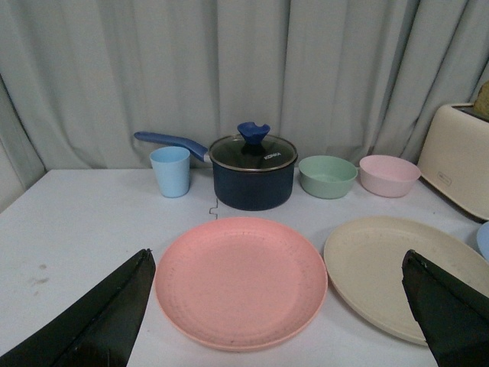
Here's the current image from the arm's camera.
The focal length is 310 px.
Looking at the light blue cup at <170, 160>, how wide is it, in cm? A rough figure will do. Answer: 6 centimetres
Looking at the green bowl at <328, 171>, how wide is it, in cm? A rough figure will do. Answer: 11 centimetres
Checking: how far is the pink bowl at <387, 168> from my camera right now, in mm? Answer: 674 millimetres
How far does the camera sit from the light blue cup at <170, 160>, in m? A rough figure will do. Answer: 0.61 metres
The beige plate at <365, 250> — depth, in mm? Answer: 466 millimetres
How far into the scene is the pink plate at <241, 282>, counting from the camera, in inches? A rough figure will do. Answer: 17 inches
